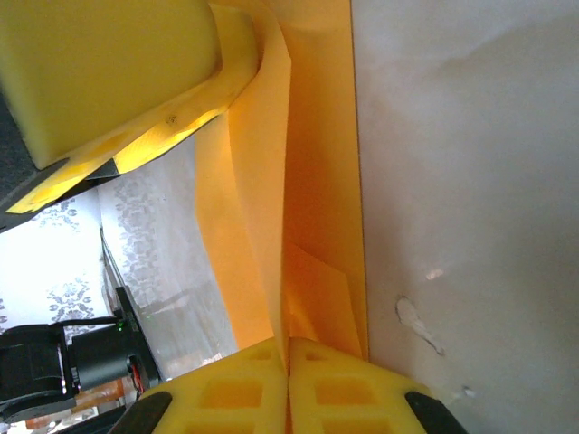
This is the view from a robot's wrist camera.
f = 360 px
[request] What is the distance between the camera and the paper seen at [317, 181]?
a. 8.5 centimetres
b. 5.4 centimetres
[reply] a.
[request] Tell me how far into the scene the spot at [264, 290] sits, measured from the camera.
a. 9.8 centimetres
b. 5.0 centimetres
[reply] a.
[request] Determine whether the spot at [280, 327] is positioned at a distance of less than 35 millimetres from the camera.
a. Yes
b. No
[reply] b.
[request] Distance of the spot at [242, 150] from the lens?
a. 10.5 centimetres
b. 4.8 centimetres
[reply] a.
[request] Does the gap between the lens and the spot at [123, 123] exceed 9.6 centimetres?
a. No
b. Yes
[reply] a.
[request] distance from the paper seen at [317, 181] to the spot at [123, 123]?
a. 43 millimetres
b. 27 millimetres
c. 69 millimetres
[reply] a.
